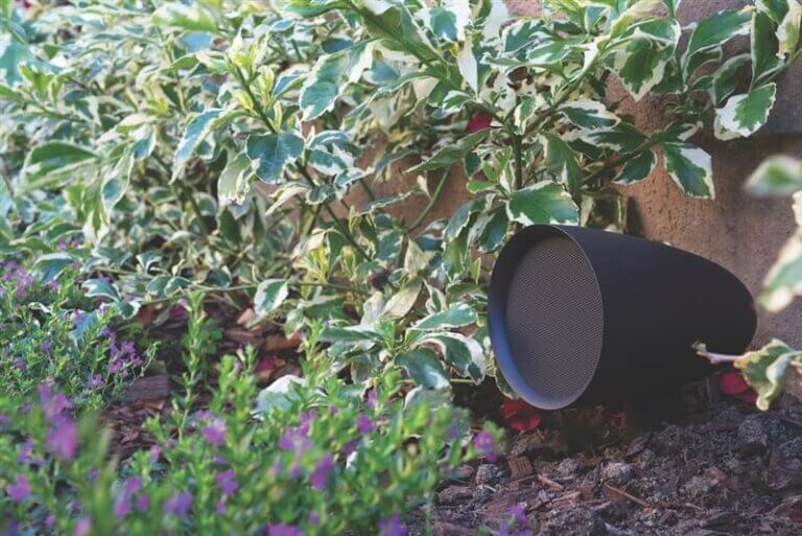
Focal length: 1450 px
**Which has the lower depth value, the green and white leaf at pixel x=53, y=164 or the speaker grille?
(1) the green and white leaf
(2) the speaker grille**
(2)

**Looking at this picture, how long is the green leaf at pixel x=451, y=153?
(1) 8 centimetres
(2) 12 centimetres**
(1)

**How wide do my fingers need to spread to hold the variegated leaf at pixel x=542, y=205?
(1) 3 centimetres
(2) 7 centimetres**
(1)

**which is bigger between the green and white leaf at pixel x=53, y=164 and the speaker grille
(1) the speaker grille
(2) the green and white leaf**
(1)

